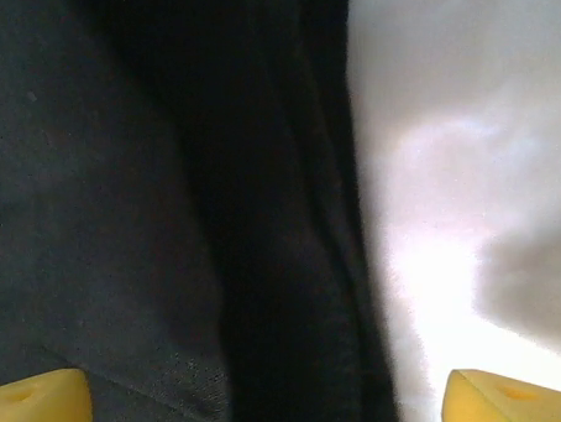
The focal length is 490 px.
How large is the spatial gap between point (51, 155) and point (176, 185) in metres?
0.048

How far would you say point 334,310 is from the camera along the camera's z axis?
11.2cm

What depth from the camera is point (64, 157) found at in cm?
13.8

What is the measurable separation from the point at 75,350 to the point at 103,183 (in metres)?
0.060

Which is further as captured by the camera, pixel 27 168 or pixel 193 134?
pixel 27 168

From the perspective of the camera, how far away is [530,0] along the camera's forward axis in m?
0.085

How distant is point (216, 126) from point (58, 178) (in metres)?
0.060

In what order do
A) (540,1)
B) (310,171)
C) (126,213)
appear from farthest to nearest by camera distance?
(126,213) → (310,171) → (540,1)

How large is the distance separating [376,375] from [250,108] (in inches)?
2.77

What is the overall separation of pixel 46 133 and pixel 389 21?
10.0 centimetres

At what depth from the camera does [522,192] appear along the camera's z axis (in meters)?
0.094

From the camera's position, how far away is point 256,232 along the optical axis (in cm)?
11.5

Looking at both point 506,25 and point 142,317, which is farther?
point 142,317

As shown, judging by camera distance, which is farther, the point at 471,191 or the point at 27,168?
the point at 27,168

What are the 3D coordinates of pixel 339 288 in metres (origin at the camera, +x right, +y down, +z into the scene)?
(0.013, 0.018, 0.111)

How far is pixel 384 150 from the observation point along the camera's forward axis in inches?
4.15

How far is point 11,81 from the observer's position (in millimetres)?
138

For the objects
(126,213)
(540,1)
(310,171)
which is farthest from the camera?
(126,213)

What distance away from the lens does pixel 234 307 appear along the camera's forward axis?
0.123m

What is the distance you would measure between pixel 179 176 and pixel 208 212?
1.1 centimetres

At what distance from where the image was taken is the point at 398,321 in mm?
116

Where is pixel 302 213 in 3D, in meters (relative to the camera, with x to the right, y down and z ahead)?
(0.005, 0.001, 0.110)

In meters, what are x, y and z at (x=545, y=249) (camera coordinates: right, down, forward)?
(0.051, 0.007, 0.095)
